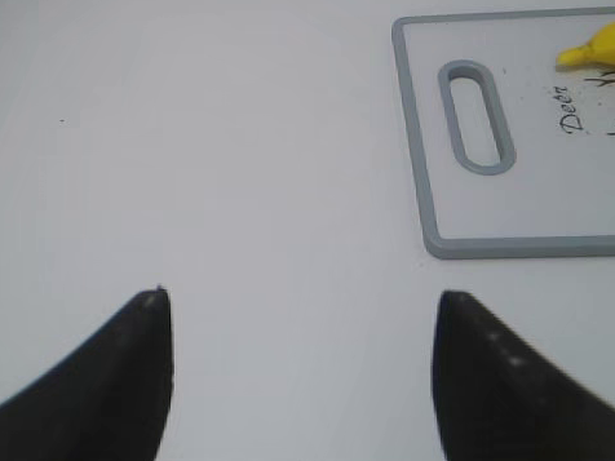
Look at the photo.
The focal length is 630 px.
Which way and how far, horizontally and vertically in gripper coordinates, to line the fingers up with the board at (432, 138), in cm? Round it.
The gripper should go 9 cm right and 6 cm down.

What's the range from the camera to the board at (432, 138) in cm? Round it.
Approximately 44 cm.

